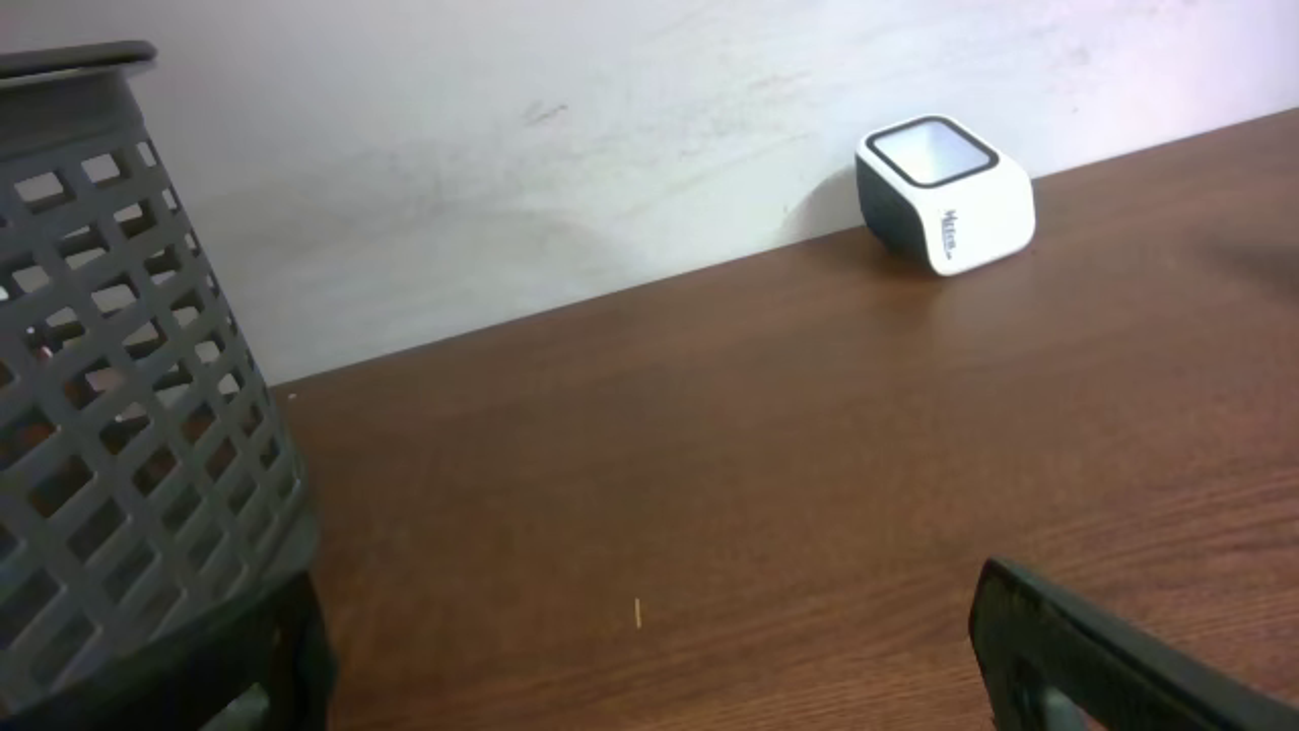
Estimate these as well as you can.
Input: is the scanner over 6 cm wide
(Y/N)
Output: Y
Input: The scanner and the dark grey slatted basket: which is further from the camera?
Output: The scanner
